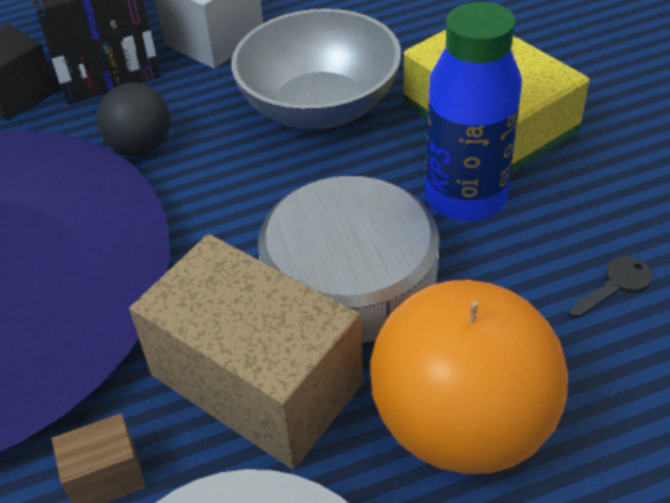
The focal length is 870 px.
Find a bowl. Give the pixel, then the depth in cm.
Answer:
[316,67], 55.0 cm

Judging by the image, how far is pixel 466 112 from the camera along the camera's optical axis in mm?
409

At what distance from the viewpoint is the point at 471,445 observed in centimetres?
32.4

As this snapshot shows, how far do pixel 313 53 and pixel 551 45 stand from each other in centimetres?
15.0

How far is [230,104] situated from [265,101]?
0.207 feet

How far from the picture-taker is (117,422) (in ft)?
1.17

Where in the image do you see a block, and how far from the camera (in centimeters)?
(207, 8), 53.2 centimeters

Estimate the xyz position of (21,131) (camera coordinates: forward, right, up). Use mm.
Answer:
(504, -188, 72)

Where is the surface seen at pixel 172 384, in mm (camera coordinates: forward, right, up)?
(391, -74, -60)

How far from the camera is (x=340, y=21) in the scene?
0.54 m

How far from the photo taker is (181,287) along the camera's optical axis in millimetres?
370

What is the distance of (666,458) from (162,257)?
24.1cm

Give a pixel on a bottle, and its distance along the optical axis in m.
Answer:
(472, 114), 0.409 m

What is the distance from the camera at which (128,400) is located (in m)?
0.39

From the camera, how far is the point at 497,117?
41.2 cm

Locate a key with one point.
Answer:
(616,282)

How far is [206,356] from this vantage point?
1.137ft
